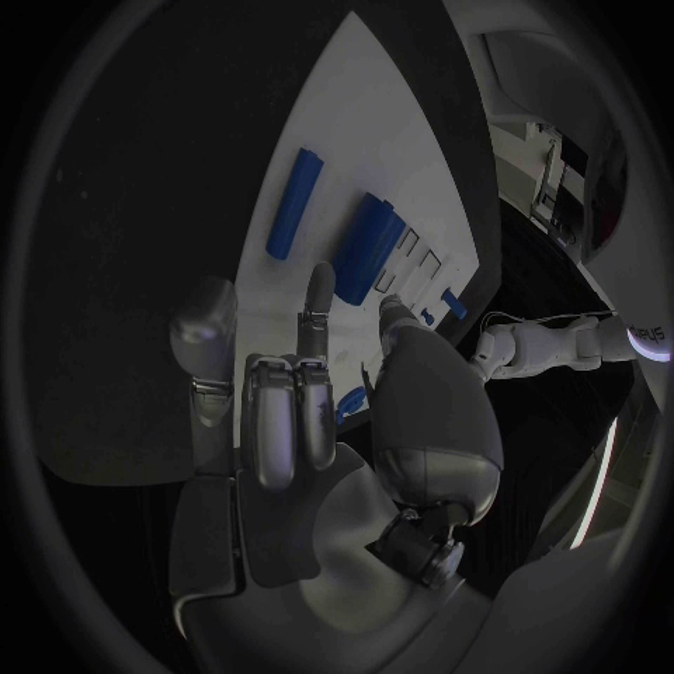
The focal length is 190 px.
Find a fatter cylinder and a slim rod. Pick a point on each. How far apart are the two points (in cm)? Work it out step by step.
Fatter cylinder: pixel (369, 239), depth ≈ 11.3 cm
Slim rod: pixel (292, 204), depth ≈ 8.9 cm
Offset across the image ≈ 4.5 cm
Depth offset = 11.3 − 8.9 = 2.4 cm
Total distance = √(offset across the image² + depth offset²) = √(4.5² + 2.4²) = 5.1 cm
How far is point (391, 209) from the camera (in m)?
0.10
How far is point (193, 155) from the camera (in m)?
0.06
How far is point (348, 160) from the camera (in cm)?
10.1
